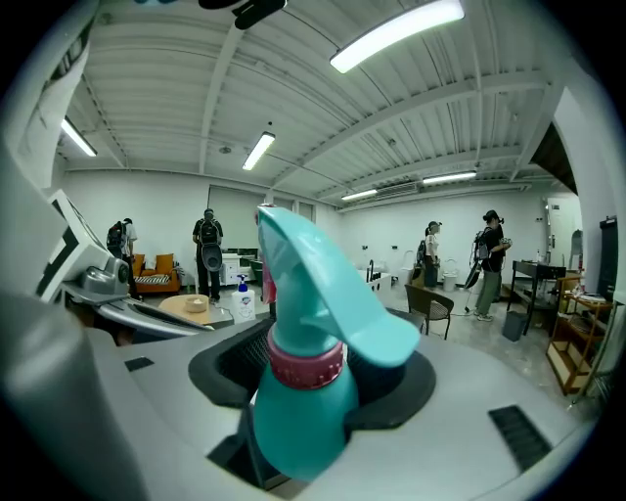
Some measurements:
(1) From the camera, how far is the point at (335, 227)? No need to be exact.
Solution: 543 cm
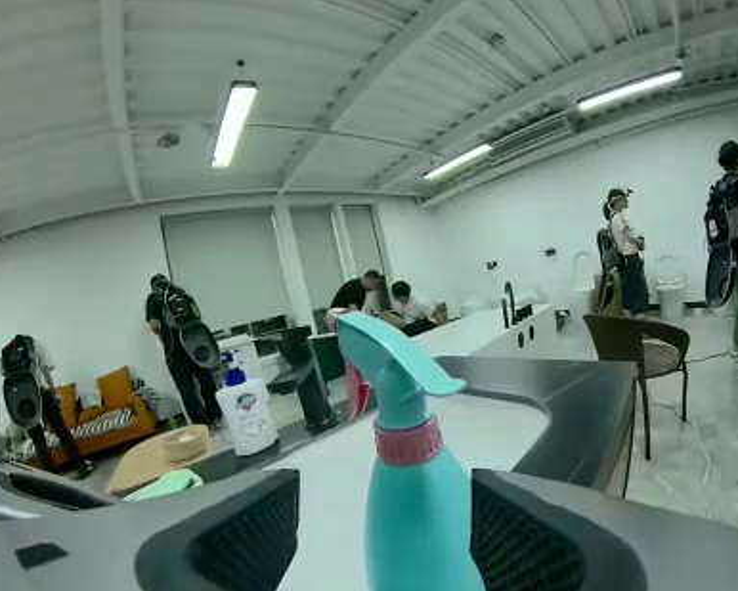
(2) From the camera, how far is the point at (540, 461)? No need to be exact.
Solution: 25 cm
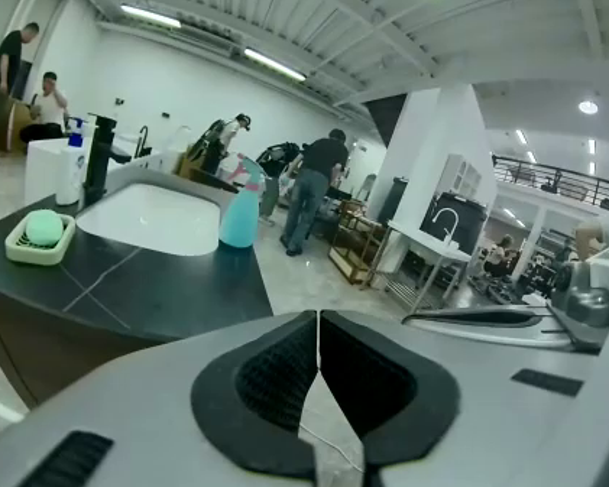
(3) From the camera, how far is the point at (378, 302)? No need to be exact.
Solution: 212 cm
